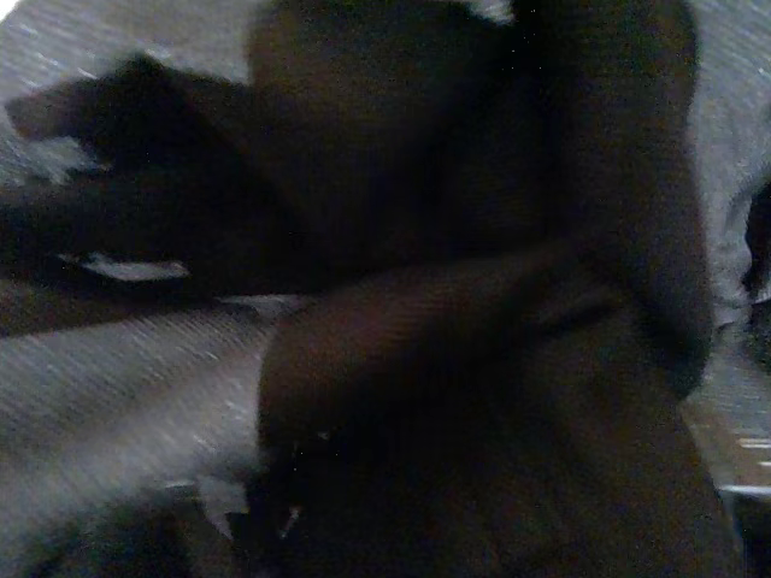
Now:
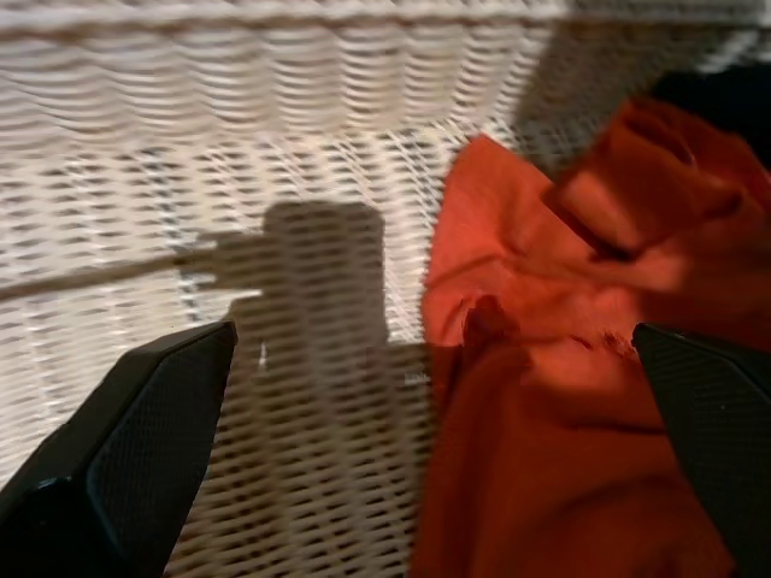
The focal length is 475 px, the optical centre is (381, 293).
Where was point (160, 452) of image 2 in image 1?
on the gripper
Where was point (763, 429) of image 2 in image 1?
on the gripper
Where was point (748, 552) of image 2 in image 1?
on the gripper
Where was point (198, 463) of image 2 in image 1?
on the gripper
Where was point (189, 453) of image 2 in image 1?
on the gripper
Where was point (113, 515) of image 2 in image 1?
on the gripper
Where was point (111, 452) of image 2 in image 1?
on the gripper
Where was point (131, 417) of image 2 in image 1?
on the gripper
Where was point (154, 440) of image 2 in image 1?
on the gripper
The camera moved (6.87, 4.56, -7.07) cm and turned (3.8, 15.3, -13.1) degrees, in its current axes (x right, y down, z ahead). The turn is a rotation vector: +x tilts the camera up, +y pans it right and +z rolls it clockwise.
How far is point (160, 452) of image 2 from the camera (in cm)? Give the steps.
Same point in image 1: it moves with the camera, so can't triangulate
Estimated depth ≈ 7.6 cm
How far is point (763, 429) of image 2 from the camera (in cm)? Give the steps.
Same point in image 1: it moves with the camera, so can't triangulate
Estimated depth ≈ 7.5 cm
